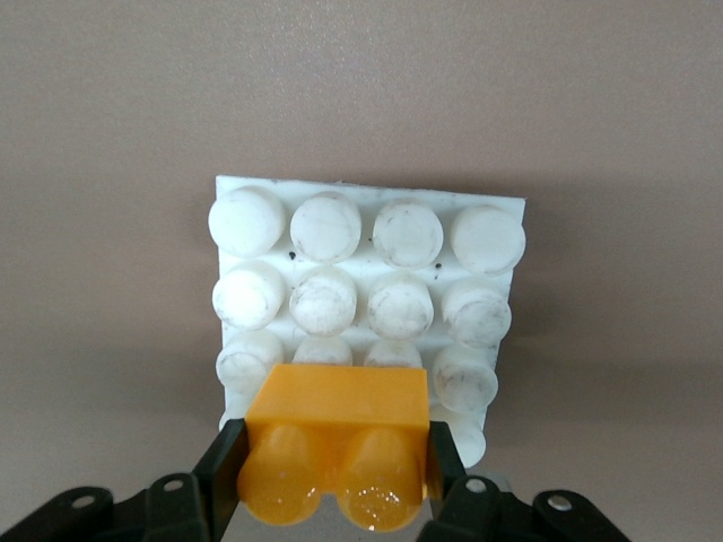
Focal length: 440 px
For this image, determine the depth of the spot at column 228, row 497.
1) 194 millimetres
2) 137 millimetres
2) 137 millimetres
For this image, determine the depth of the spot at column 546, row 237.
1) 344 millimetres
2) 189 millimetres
2) 189 millimetres
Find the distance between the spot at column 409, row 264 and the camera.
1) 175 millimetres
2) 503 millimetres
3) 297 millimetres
1) 175 millimetres
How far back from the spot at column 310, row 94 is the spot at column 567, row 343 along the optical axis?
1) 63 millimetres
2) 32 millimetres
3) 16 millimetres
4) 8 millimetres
2) 32 millimetres
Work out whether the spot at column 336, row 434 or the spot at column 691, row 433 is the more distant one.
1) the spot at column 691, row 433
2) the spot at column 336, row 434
1) the spot at column 691, row 433
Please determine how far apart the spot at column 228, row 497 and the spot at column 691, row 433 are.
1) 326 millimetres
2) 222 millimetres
2) 222 millimetres
